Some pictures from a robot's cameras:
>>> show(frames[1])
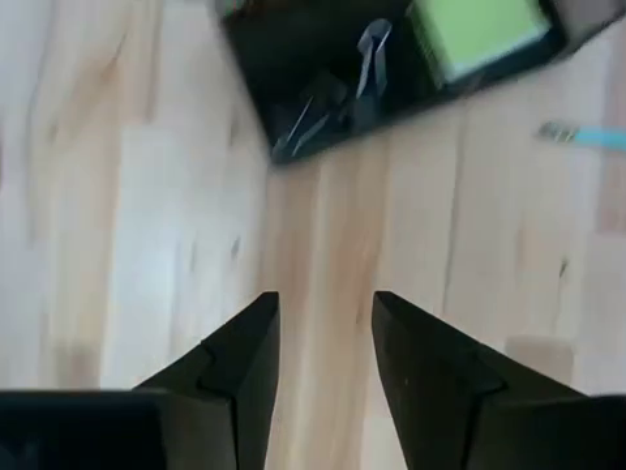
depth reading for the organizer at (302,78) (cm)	25.4
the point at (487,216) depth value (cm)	28.2
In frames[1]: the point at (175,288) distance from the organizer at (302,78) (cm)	15.3
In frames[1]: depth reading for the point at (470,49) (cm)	27.3
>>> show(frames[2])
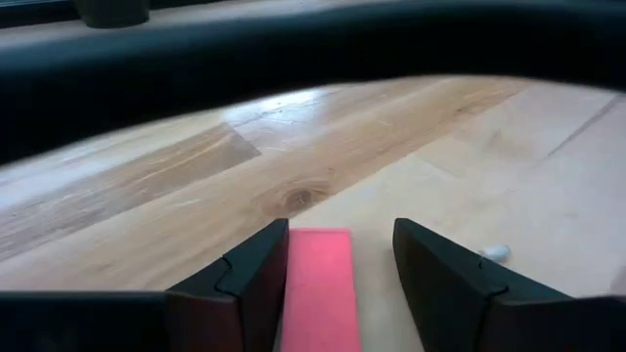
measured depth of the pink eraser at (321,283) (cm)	8.7
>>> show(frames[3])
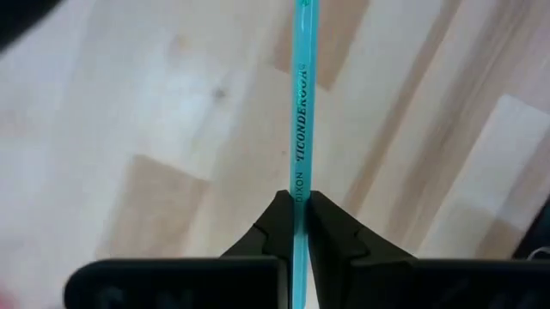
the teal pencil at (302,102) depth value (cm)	9.1
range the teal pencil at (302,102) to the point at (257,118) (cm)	6.8
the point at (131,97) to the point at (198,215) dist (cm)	7.7
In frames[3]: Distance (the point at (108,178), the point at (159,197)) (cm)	3.1
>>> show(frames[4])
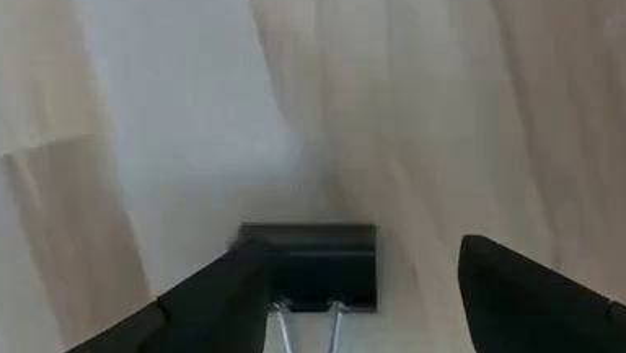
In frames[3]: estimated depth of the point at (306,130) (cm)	9.2
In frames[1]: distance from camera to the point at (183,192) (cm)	27.1
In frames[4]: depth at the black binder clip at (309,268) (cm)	11.8
